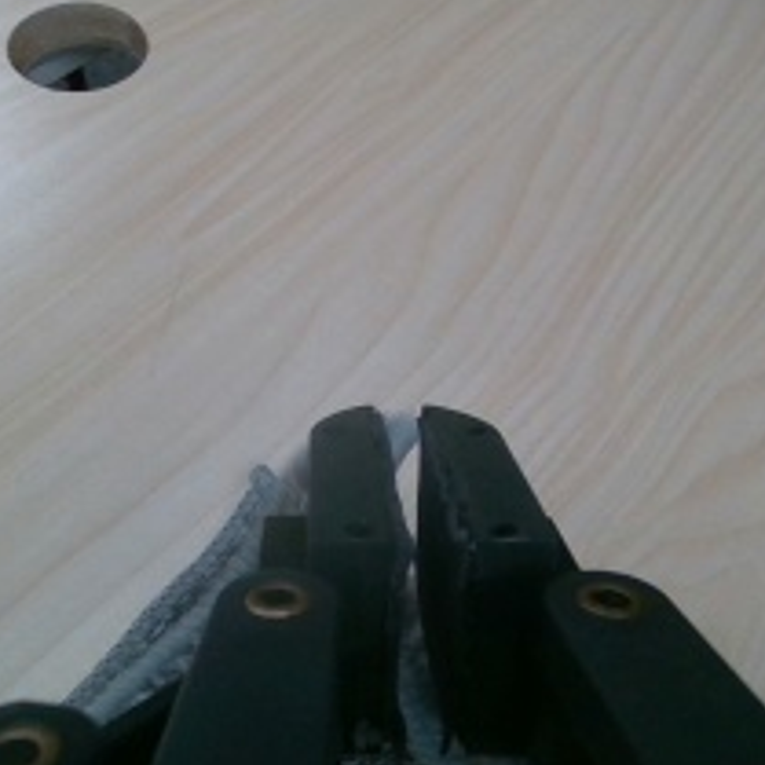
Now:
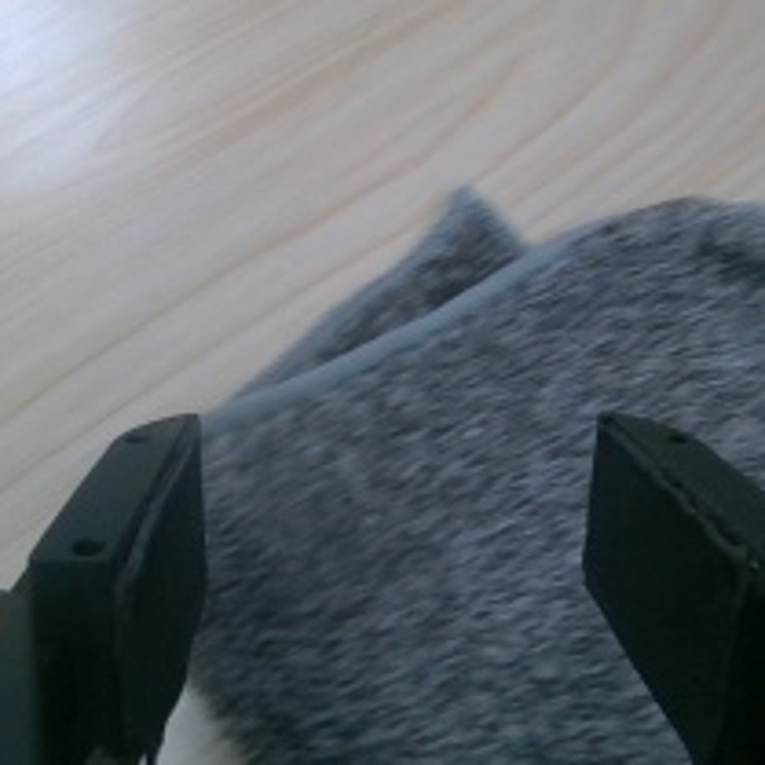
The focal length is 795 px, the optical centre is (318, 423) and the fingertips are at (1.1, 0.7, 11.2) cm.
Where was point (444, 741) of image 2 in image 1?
out of view
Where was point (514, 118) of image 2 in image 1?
[315, 372]
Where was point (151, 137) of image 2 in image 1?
out of view
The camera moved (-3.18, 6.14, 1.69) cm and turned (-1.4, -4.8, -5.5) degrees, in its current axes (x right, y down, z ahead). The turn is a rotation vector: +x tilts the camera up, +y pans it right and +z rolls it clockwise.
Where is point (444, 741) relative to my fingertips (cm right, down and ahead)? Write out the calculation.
Same point in image 1: out of view, so can't triangulate
Depth by eye ≈ 13.8 cm
Right of the camera = (x − centre x) × depth / focal length = (444 − 318) × 13.8 / 795 = 2.2 cm
Down from the camera = (y − centre y) × depth / focal length = (741 − 423) × 13.8 / 795 = 5.5 cm
From the fingertips = (right, down, depth) − fingertips = (2.2, 5.5, 13.8) − (1.1, 0.7, 11.2) = (1.1, 4.8, 2.6) cm
Between the fingers? no
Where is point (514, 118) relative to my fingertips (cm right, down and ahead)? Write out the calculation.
Same point in image 1: (315, 372)
Lens distortion: small
Corrected for the turn = (315, 372) rotated by (1.4, 4.8, 5.5) degrees = (388, 355)
Parallax in y = 355 − 118 = 237 px
Pixels from centre = 355 − 423 = -68 px
Depth = (focal length × move down − pixels from centre × move ahead) / parallax = (795 × 6.14 − (-68) × 1.69) / 237 = (4881.3 − (-114.92)) / 237 = 4996.22 / 237 = 21.1 cm
Right of the camera = (x − centre x) × depth / focal length = (514 − 318) × 21.1 / 795 = 5.2 cm
Down from the camera = (y − centre y) × depth / focal length = (118 − 423) × 21.1 / 795 = -8.1 cm
From the fingertips = (right, down, depth) − fingertips = (5.2, -8.1, 21.1) − (1.1, 0.7, 11.2) = (4.1, -8.8, 9.9) cm
Between the fingers? no
